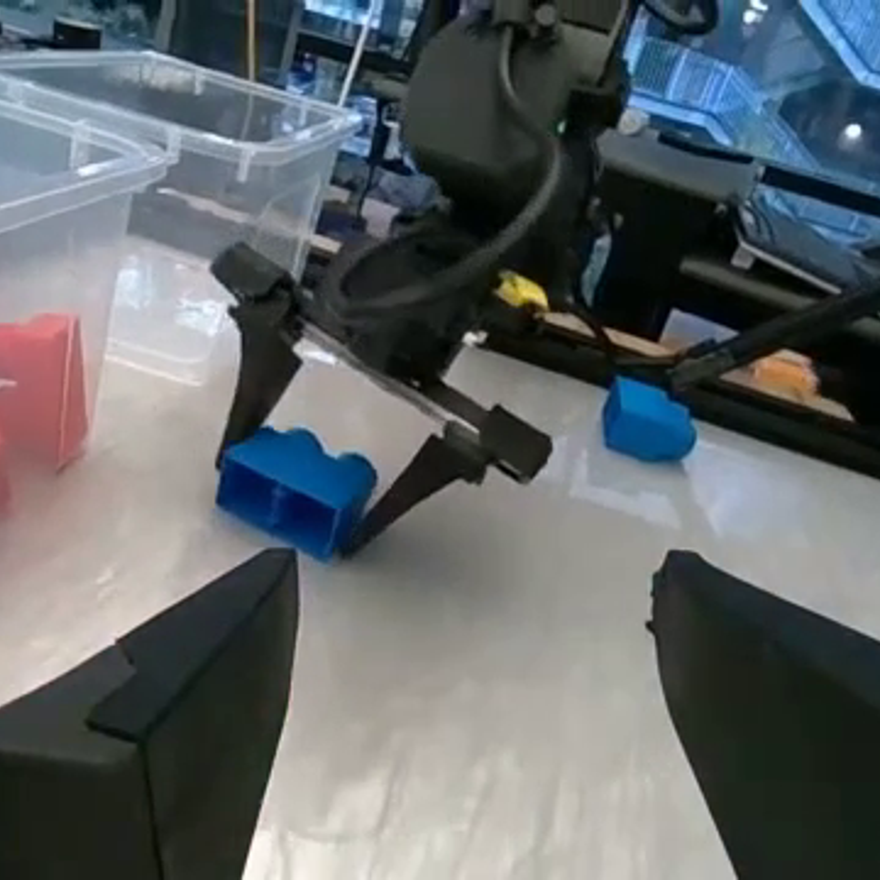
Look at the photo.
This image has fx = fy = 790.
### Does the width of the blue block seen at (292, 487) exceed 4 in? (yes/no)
no

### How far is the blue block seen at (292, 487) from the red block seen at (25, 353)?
~4.9 in

